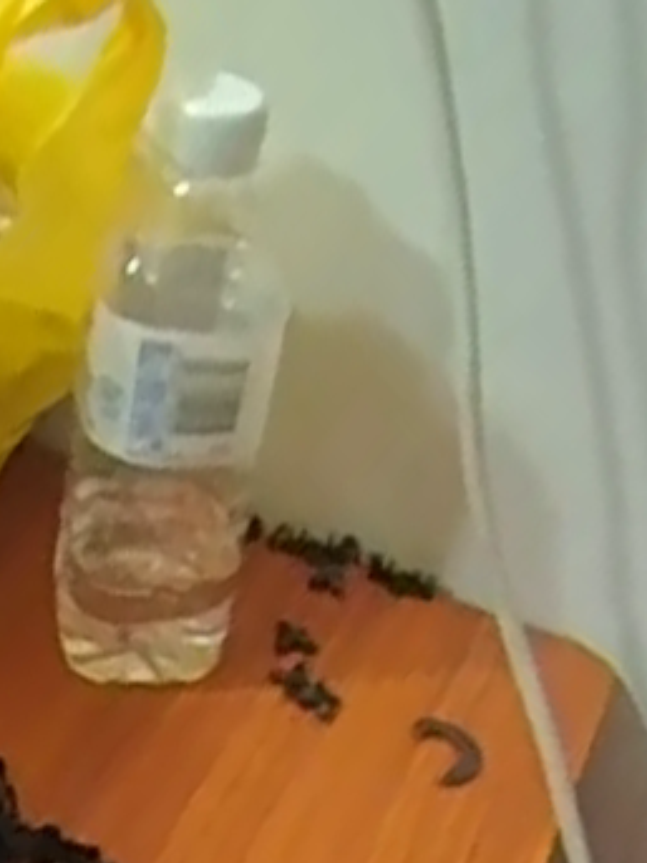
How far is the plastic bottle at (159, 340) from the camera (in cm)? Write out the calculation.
Opposite edges: (232, 72), (117, 684)
True size ≈ 20.6 cm
Apparent size = √((232 − 117)² + (684 − 72)²) = 623 px
Focal length ≈ 1730 px
Distance = focal length × true size / apparent size = 1730 × 20.6 / 623 = 57.2 cm
